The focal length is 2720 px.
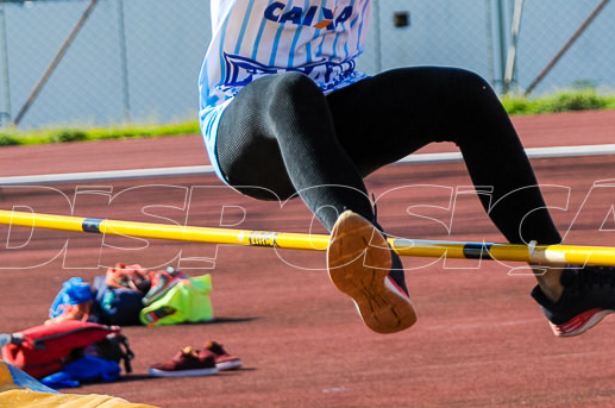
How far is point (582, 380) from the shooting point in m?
8.87

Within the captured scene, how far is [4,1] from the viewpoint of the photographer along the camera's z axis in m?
27.0

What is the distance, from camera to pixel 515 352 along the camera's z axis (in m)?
9.91

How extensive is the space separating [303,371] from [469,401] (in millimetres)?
1331

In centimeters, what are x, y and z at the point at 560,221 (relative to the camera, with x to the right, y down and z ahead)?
(151, 11, 1625)

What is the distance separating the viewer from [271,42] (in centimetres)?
525

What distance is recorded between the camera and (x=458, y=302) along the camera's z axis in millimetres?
12310

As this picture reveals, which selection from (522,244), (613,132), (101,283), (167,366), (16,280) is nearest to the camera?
(522,244)

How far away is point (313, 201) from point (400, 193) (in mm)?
15171

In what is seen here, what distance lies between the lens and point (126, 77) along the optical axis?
87.9ft

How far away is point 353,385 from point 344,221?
477 cm

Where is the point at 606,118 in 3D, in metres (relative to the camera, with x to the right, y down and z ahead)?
(2.77, -0.79, 25.24)

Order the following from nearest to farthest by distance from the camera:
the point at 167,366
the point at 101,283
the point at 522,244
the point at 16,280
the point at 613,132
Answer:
1. the point at 522,244
2. the point at 167,366
3. the point at 101,283
4. the point at 16,280
5. the point at 613,132

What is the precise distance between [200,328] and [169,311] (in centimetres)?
28

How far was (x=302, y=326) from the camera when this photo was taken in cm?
1159

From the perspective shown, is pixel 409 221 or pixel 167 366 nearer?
pixel 167 366

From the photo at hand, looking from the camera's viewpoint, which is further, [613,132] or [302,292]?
[613,132]

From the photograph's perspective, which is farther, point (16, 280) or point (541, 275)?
point (16, 280)

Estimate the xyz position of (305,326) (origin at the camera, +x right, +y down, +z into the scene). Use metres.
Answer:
(-0.01, 0.52, 11.58)

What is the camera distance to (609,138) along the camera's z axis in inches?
909

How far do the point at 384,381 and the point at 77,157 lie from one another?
49.5ft

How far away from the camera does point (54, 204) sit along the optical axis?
19.2 meters

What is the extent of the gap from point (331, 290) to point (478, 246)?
862 cm
